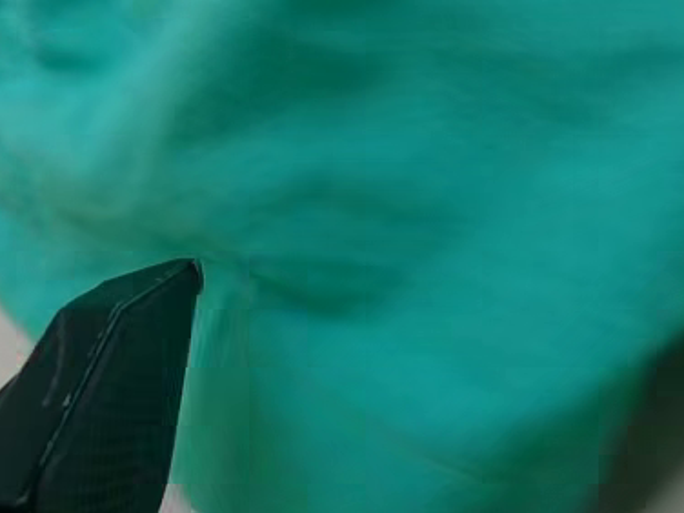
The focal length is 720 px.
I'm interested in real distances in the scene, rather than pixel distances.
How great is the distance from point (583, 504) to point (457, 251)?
1.34 inches

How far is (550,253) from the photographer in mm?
78

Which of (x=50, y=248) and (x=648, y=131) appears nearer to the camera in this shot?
(x=648, y=131)

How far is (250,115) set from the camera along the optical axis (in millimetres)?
91

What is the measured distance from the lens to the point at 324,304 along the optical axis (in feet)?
0.32

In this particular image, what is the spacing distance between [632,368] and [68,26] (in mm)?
113

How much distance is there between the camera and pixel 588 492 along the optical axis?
0.09 meters

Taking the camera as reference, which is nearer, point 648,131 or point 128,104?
point 648,131

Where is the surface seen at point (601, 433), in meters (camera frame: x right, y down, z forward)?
(0.029, 0.020, 0.081)

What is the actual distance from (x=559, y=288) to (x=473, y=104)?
23 mm

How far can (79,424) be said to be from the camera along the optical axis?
64 millimetres

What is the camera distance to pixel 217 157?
0.09 metres

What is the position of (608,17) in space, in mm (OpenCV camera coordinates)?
(28, -25, 71)

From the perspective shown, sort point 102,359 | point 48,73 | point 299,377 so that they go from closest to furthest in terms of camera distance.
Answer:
point 102,359
point 299,377
point 48,73

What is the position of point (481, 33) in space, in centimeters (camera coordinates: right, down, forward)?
(1.6, -2.5, 8.0)

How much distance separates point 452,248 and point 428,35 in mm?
26

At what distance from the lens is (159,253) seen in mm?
105

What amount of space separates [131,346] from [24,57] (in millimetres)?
96

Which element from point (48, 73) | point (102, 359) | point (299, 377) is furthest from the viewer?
point (48, 73)

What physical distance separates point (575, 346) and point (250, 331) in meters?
0.05

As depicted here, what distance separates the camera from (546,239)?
78 mm

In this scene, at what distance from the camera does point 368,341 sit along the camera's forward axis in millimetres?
93

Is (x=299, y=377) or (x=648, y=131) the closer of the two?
(x=648, y=131)
